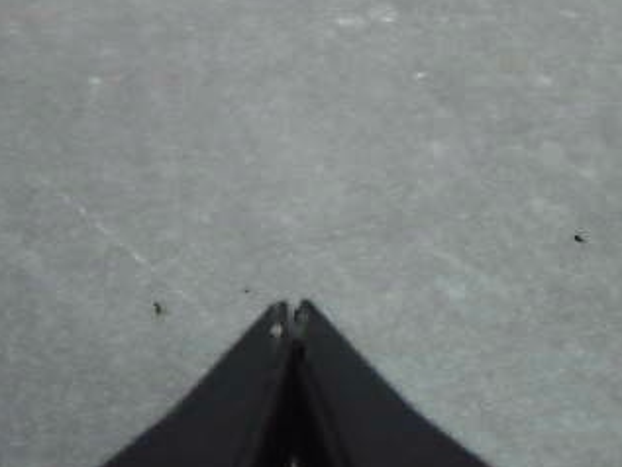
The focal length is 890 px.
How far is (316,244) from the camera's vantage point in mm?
305

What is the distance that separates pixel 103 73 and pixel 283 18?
0.317 feet

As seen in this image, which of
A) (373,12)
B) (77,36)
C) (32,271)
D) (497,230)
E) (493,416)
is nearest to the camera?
(493,416)

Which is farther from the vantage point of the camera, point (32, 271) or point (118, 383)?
point (32, 271)

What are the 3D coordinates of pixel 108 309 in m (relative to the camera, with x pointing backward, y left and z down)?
(-0.277, 0.062, 0.023)

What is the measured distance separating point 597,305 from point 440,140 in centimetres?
9.5

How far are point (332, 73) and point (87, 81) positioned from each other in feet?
0.347

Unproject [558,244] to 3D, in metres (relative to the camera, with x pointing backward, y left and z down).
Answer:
(-0.313, -0.086, 0.003)

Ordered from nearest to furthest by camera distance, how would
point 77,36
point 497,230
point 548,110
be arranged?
1. point 497,230
2. point 548,110
3. point 77,36

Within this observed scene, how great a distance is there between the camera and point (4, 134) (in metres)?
0.341

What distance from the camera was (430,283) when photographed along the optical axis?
11.59 inches

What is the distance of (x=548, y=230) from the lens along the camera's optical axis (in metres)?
0.318

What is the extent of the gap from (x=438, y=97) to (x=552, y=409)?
160 millimetres

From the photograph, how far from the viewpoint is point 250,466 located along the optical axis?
0.306 feet

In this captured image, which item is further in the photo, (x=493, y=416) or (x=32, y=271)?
(x=32, y=271)

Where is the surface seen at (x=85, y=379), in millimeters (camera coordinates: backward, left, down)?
(-257, 64, 41)

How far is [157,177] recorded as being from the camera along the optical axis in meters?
0.327

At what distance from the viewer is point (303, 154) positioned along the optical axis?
1.124 feet

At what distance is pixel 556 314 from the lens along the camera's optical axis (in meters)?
0.288

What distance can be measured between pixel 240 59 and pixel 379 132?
7.8 centimetres

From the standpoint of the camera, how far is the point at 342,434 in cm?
9.3

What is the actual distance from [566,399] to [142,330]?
126mm

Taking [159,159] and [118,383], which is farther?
[159,159]
